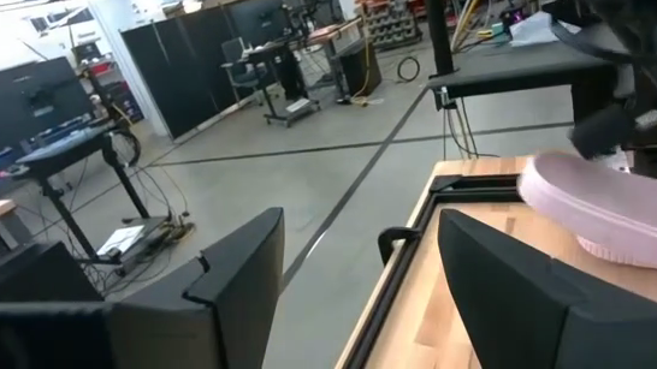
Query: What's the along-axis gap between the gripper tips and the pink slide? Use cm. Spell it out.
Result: seventeen centimetres
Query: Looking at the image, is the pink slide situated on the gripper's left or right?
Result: right
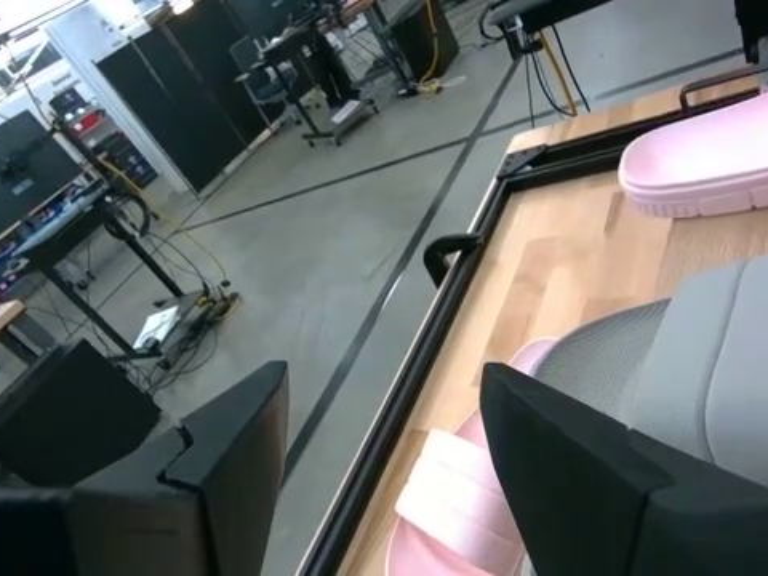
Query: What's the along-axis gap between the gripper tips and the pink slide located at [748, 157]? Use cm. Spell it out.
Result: twenty-two centimetres
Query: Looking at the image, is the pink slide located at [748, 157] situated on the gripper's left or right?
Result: right
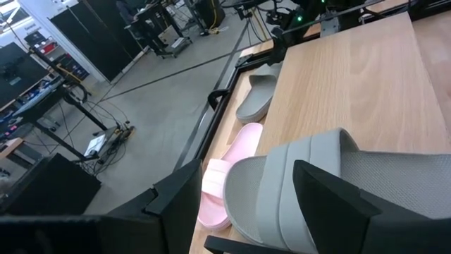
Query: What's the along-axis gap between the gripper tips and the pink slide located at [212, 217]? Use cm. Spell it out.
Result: twenty-five centimetres
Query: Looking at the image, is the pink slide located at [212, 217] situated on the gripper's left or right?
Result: left
